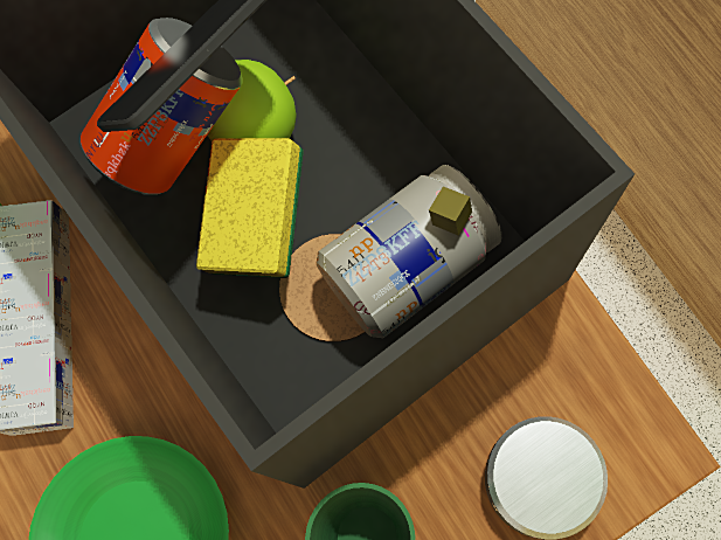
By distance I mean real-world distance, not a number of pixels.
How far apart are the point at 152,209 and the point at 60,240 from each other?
75 mm

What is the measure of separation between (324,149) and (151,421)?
0.841 ft

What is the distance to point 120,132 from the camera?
624 mm

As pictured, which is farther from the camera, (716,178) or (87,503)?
(716,178)

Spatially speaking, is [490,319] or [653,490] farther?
[653,490]

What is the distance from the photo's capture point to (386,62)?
71.5 cm

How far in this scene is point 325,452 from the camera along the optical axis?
1.898ft

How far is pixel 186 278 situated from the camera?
0.710m

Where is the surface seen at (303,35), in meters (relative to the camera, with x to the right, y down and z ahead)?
(-0.049, -0.201, 0.765)

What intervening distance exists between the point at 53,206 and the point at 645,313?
0.958 metres

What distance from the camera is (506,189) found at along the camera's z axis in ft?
2.167

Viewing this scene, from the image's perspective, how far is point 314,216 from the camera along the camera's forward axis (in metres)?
0.718

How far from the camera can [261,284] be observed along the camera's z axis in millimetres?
705

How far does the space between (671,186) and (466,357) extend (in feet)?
2.154

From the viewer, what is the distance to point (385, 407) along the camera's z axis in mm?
589

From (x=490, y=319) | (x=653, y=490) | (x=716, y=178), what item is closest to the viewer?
(x=490, y=319)

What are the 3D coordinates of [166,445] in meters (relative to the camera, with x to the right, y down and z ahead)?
(-0.143, 0.129, 0.659)
